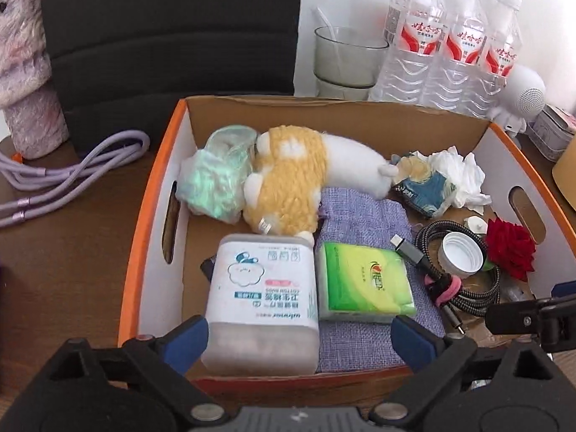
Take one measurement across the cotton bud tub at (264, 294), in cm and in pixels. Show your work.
Actual span ~ 6.1 cm
Edge pixels: (206, 304), (316, 305)
Apparent span = sqrt((316 - 206)**2 + (305 - 304)**2) = 110 px
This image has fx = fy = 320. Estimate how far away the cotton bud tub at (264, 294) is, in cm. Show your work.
Depth = focal length * actual span / apparent span = 320 * 6.1 / 110 = 17.7 cm
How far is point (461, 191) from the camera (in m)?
0.28
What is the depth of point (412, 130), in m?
0.29
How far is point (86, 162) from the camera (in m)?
0.24
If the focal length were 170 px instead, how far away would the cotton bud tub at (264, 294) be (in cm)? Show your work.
Depth = focal length * actual span / apparent span = 170 * 6.1 / 110 = 9.4 cm
